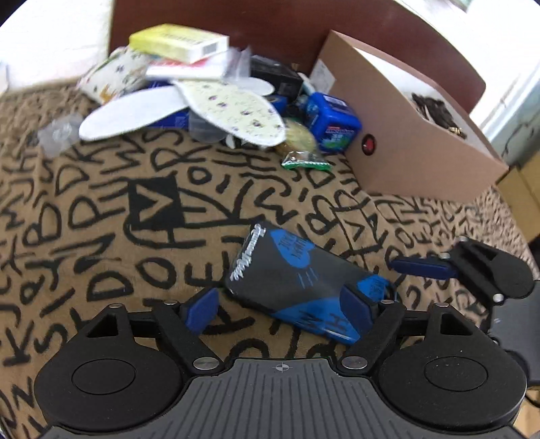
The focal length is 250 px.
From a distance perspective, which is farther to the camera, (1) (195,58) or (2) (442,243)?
(2) (442,243)

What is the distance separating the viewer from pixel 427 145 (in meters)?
0.225

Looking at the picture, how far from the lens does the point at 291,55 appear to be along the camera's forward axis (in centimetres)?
36.0

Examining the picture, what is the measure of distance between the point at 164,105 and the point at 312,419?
267mm

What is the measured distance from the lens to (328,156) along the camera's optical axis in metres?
0.301

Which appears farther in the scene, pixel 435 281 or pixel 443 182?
pixel 443 182

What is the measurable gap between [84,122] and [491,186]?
0.914 m

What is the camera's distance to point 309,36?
1.092 feet

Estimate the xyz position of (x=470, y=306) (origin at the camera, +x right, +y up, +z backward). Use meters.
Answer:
(0.243, -0.097, -0.244)

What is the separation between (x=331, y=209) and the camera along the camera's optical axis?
244 millimetres

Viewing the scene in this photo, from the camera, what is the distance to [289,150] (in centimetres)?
25.1

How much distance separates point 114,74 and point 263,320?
1.013 ft

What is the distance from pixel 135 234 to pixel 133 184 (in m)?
0.050

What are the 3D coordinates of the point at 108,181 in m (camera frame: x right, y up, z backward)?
(-0.148, 0.042, -0.178)

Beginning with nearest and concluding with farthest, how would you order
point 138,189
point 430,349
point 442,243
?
point 430,349, point 138,189, point 442,243

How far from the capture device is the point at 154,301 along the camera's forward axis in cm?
14.5

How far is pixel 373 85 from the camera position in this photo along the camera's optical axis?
250 mm
